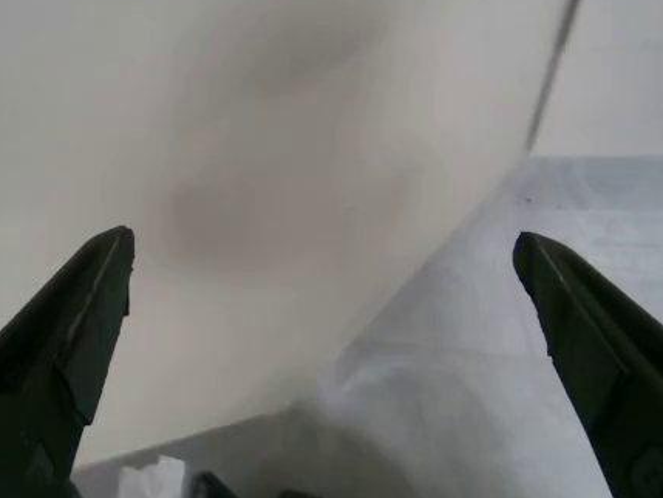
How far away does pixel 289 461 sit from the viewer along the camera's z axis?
70.8 cm

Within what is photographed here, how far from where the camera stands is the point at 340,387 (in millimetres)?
711

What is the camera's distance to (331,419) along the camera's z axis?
70.5cm

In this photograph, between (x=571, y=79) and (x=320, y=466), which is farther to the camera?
(x=320, y=466)

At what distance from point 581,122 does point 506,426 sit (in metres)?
0.368

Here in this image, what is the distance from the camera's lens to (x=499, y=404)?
0.655 metres

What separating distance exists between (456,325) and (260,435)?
1.050ft

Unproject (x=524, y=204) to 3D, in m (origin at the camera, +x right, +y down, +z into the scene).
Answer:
(0.254, -0.058, 0.696)

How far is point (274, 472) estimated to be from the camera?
0.711 m

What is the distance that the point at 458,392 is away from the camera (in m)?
0.670

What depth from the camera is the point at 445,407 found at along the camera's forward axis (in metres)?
0.669

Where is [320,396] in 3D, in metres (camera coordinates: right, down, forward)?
(-0.016, 0.210, 0.719)

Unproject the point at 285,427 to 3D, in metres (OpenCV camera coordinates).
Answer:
(-0.067, 0.257, 0.723)

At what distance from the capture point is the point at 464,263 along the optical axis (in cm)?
70.2

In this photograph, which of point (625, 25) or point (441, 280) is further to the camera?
point (441, 280)

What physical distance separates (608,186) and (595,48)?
32.6 cm

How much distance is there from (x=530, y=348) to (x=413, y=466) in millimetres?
213

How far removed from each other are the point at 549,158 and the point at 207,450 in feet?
2.079

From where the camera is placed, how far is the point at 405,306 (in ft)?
2.331

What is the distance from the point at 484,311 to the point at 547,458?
0.189 meters

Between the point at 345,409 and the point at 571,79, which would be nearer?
the point at 571,79
